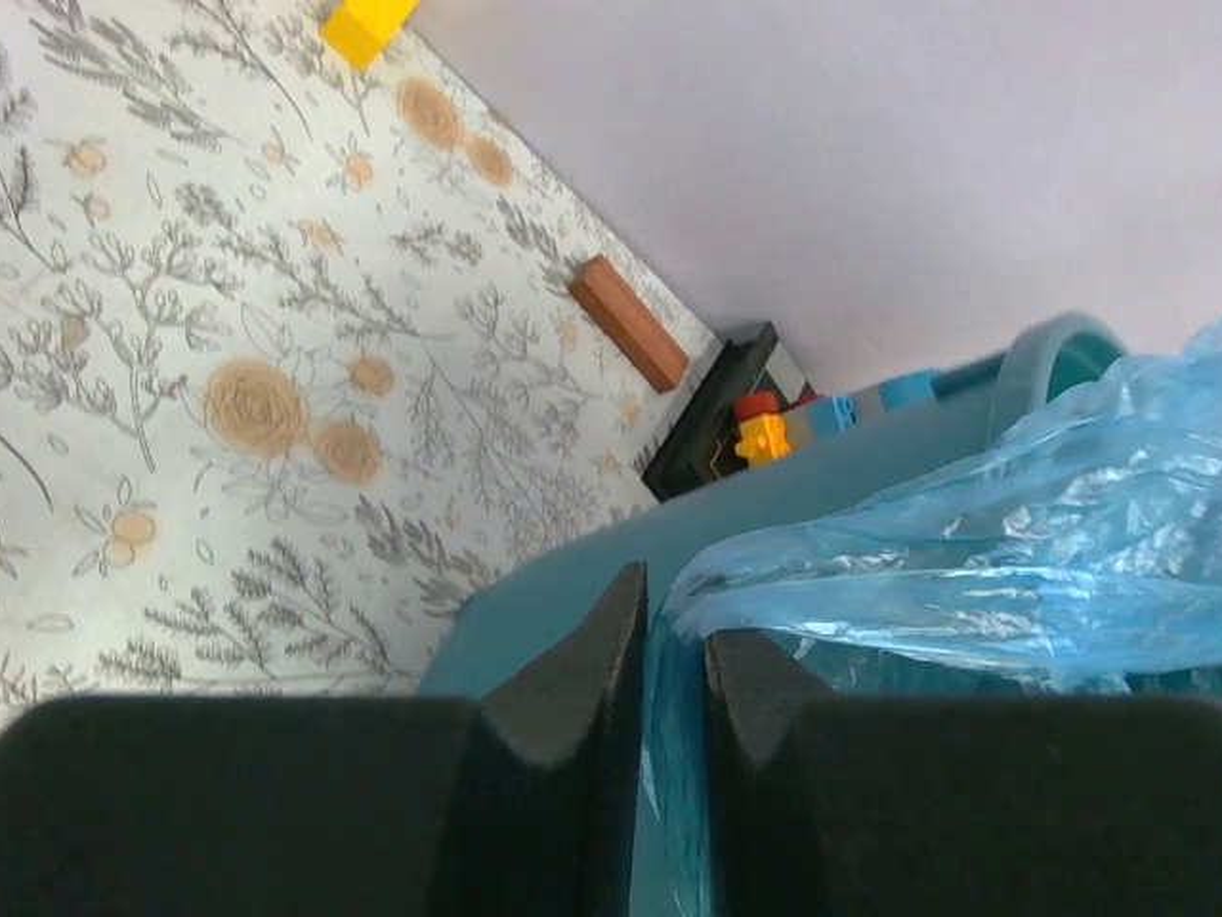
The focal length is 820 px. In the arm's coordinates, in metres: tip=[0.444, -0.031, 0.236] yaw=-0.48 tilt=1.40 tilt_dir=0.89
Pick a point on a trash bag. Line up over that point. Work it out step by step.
Trash bag: pixel (1058, 587)
Going straight down, the gripper lands at: (671, 570)
Offset right in the image ≈ 0.034 m
Offset up in the image ≈ -0.007 m
Image right, in the arm's axes = (cos(yaw), sin(yaw)) = (cos(-0.48), sin(-0.48)) = (0.887, -0.462)
Image up, in the arm's axes = (-sin(yaw), cos(yaw)) = (0.462, 0.887)
Move = offset right · image right + offset up · image up = 0.034 · (0.887, -0.462) + (-0.007) · (0.462, 0.887) = (0.027, -0.022) m
New position = tip + move = (0.444, -0.031) + (0.027, -0.022) = (0.471, -0.053) m
Length of the move = √(0.027² + (-0.022)²) = 0.035 m
Lined up already (within 0.02 m)? 0.035 ≥ 0.02, so no
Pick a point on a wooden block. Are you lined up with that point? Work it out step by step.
Wooden block: pixel (598, 287)
Going straight down, the gripper lands at: (671, 570)
Offset right in the image ≈ 0.152 m (measured parallel to the ground, though from here the point appears left of the landing spot)
Offset up in the image ≈ 0.253 m
Image right, in the arm's axes = (cos(yaw), sin(yaw)) = (cos(-0.48), sin(-0.48)) = (0.887, -0.462)
Image up, in the arm's axes = (-sin(yaw), cos(yaw)) = (0.462, 0.887)
Move = offset right · image right + offset up · image up = 0.152 · (0.887, -0.462) + 0.253 · (0.462, 0.887) = (0.252, 0.154) m
New position = tip + move = (0.444, -0.031) + (0.252, 0.154) = (0.696, 0.123) m
Length of the move = √(0.252² + 0.154²) = 0.295 m
Lined up (within 0.02 m)? 0.295 ≥ 0.02, so no
